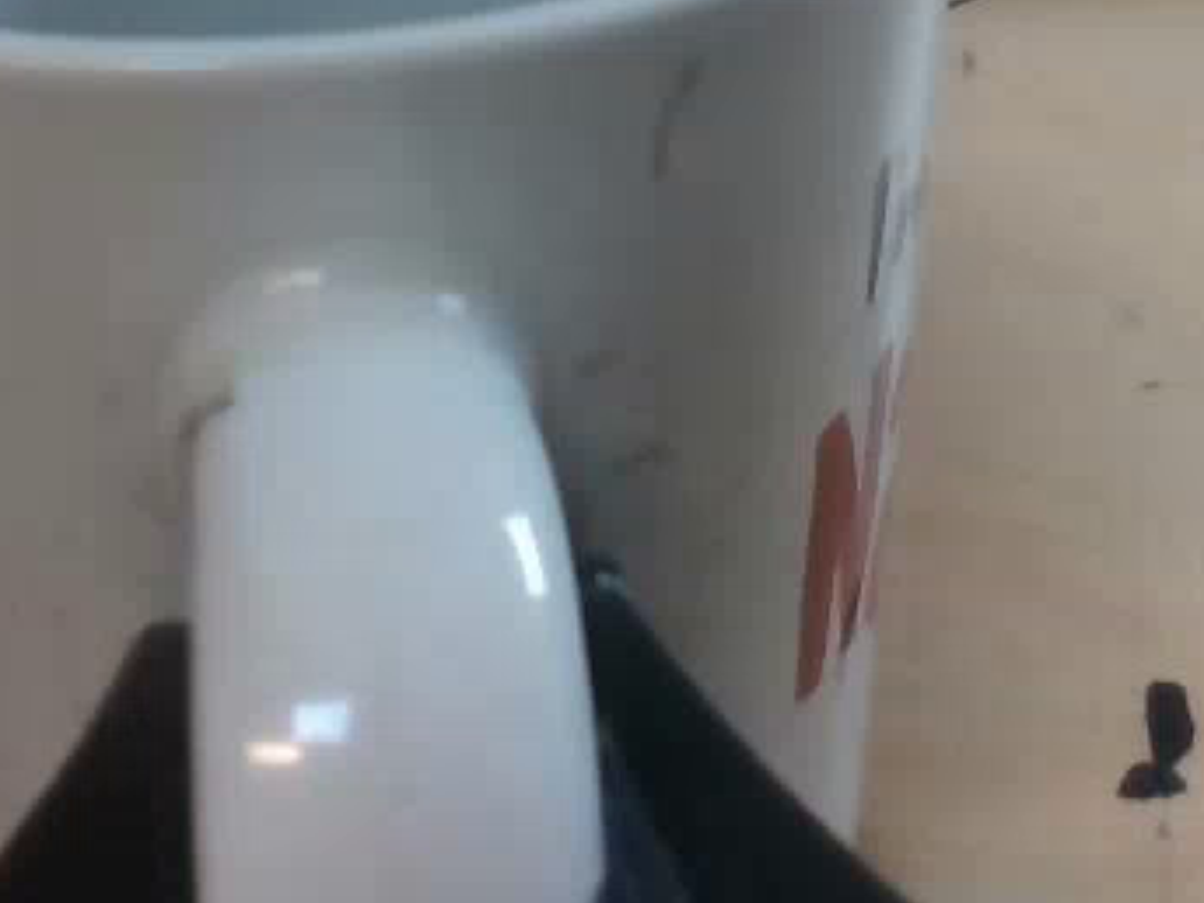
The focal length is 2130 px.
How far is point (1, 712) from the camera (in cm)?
13.3
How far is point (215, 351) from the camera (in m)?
0.108
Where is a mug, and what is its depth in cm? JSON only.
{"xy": [306, 61], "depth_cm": 10.5}
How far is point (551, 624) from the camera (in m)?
0.093
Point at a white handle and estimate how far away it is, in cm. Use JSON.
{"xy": [400, 848], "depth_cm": 8.5}
